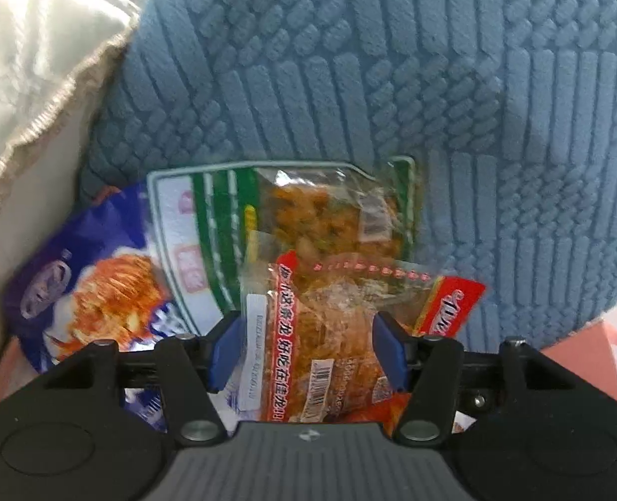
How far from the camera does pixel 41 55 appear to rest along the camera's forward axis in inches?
2.99

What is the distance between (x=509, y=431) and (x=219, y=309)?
0.484 ft

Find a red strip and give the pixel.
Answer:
(327,319)

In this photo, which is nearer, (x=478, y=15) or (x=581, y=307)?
(x=478, y=15)

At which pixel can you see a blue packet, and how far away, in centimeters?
(88, 289), 14.6 centimeters

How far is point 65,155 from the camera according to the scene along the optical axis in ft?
0.386

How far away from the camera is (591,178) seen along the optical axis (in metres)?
0.157

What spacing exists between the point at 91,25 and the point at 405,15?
0.119 m

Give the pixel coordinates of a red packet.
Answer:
(452,309)

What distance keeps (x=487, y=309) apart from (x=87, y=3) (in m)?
0.295

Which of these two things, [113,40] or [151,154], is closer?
[113,40]

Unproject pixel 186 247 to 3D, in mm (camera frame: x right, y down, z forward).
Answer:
(-60, -1, 172)

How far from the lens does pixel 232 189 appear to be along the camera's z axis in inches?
6.89

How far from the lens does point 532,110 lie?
0.458 ft

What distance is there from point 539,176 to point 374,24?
12.1 centimetres

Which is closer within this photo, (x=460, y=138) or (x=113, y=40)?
(x=113, y=40)

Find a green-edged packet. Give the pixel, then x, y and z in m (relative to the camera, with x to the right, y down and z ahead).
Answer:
(312,214), at (0.002, -0.019, 0.191)

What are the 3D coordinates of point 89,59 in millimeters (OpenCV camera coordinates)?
(-78, -66, 99)

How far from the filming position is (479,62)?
0.424ft

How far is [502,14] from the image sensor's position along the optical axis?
0.110 metres

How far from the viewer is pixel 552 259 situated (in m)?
0.205

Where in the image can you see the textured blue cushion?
(412, 70)
